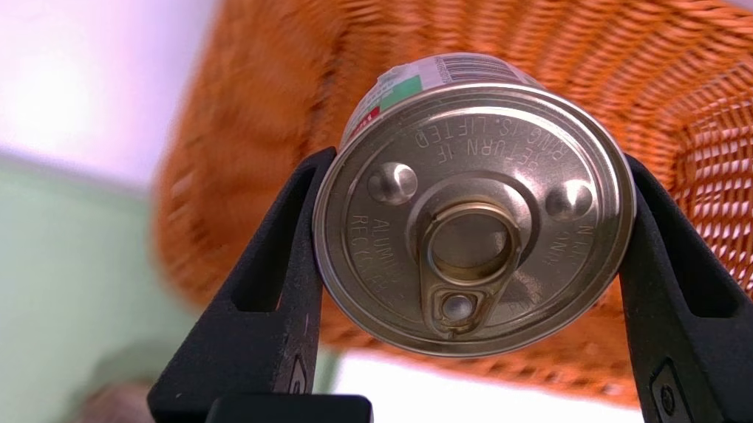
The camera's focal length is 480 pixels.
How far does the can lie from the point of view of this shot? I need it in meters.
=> 0.094 m
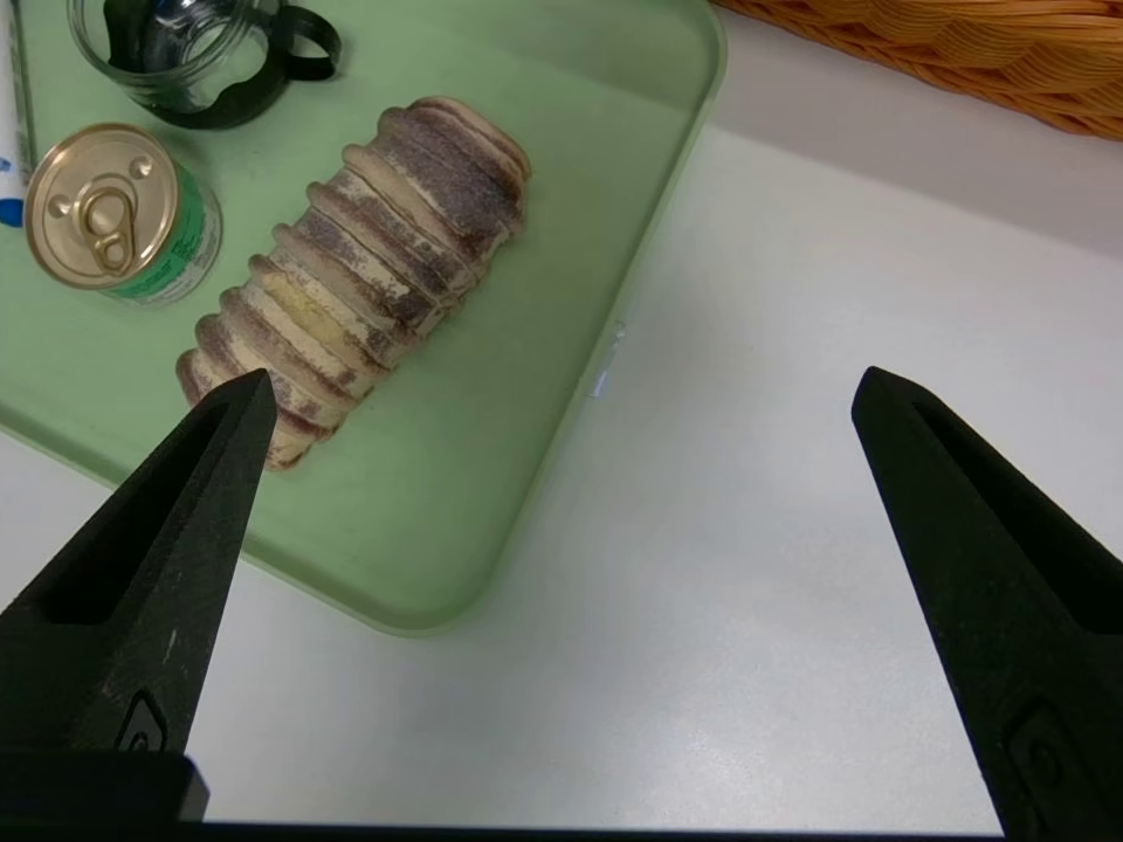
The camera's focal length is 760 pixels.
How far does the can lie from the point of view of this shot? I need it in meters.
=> 0.289 m
